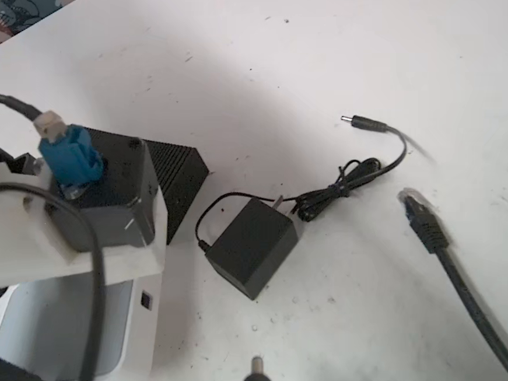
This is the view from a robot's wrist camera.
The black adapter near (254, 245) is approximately 0.050 m in width.
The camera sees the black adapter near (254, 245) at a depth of 0.239 m.
